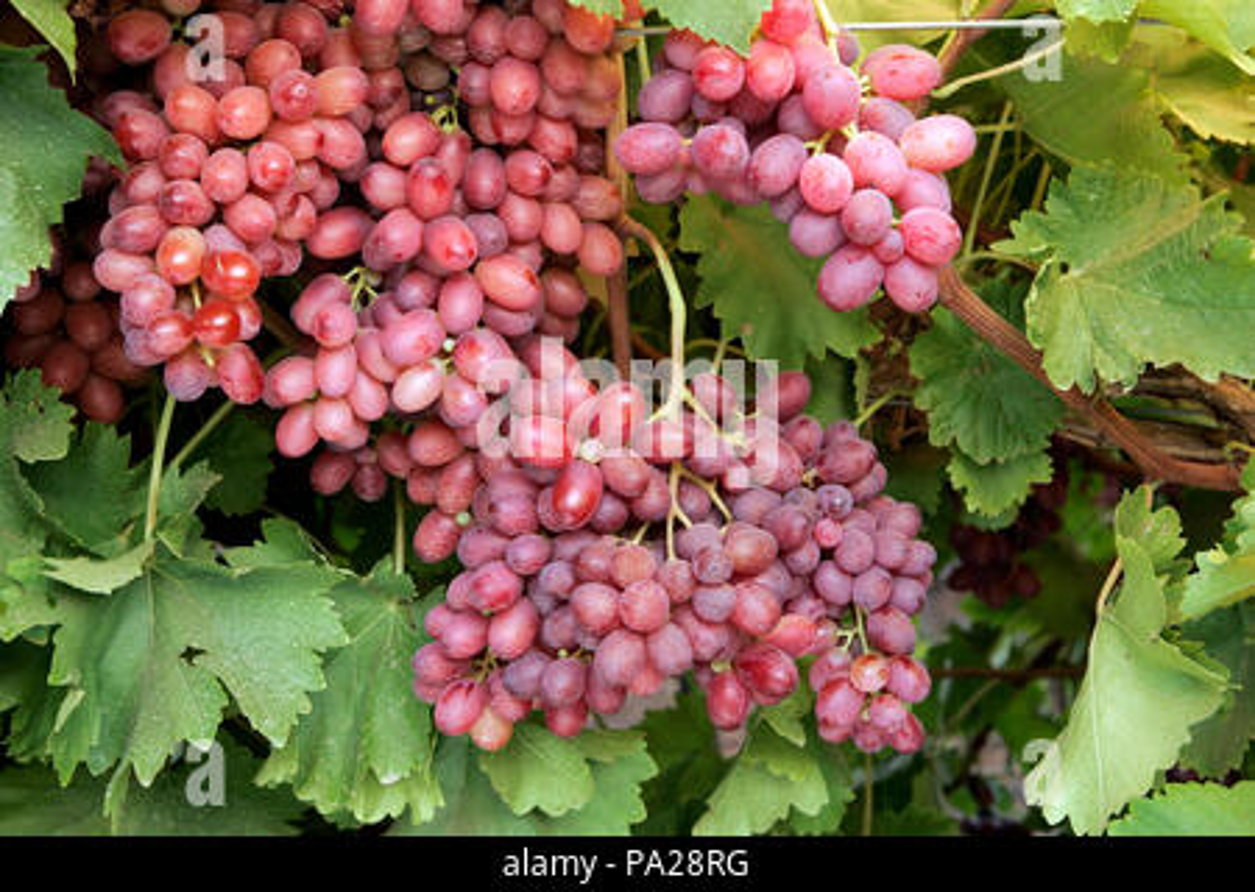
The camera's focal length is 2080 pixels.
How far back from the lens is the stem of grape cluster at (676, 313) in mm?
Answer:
759
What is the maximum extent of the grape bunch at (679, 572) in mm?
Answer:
180
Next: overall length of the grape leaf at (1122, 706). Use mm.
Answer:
124
